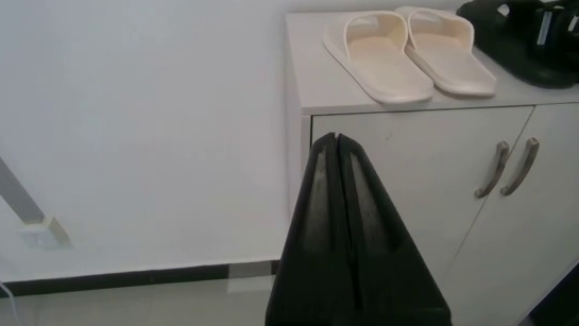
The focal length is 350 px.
Estimate, in the real 3D scene, the distance from the surface at [251, 64] to the surface at [384, 22].
[1] 18 centimeters [2] 26 centimeters
2
Is the surface at [113, 149] at less than 30 centimeters from the camera?
[1] No [2] Yes
1
Give the depth of the surface at [18, 110] relative to the camera.
[1] 59 centimeters [2] 38 centimeters
1
In terms of distance to the camera, which is greater: the surface at [384, 22] or the surface at [251, 64]?
[1] the surface at [384, 22] [2] the surface at [251, 64]
2
